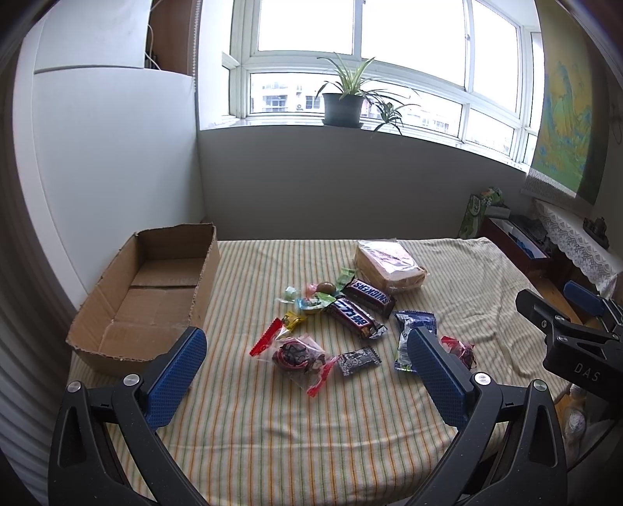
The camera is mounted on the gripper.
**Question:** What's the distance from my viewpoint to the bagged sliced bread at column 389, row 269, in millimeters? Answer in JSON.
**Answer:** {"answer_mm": 334}

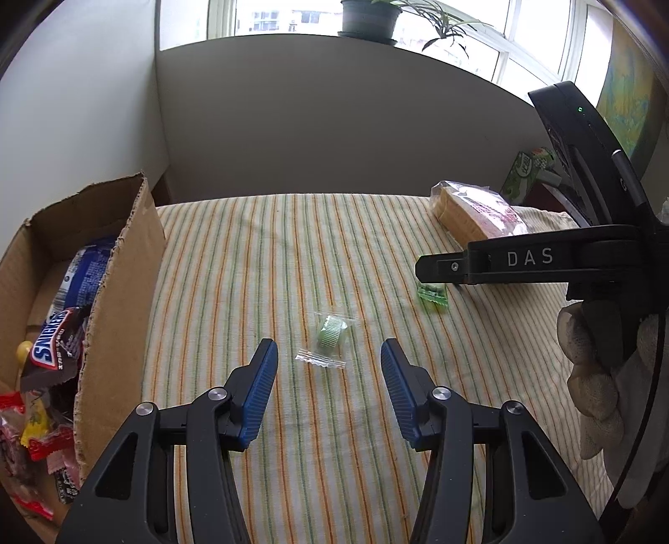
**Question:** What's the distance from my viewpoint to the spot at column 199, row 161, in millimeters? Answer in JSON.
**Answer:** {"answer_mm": 554}

